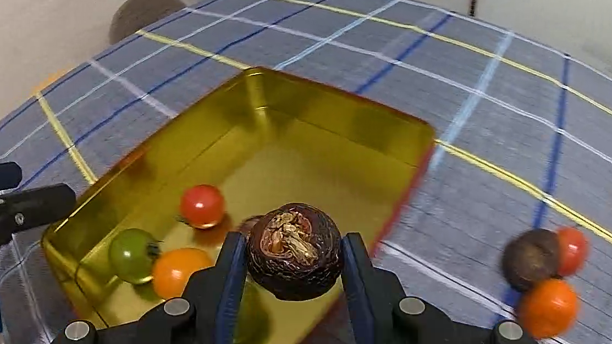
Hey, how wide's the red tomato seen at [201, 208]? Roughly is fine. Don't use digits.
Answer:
Three centimetres
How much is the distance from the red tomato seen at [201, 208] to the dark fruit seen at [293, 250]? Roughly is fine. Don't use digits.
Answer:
Thirteen centimetres
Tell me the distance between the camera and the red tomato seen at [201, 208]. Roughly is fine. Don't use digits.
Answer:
Twenty-two centimetres
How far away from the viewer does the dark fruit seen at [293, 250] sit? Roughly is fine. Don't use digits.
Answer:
Eleven centimetres
